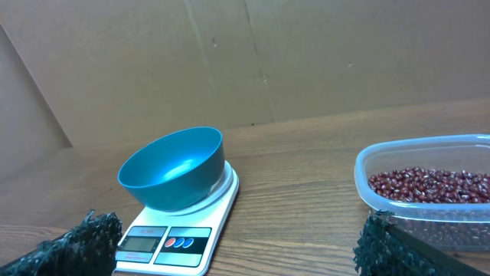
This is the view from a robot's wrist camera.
**To move the white scale at <167, 244> away from the middle of the image, do I slide it right or left?
a) left
b) right**
a

**If the white scale at <167, 244> were slid straight up to the top edge of the photo, would it still be in the left half?
a) no
b) yes**
b

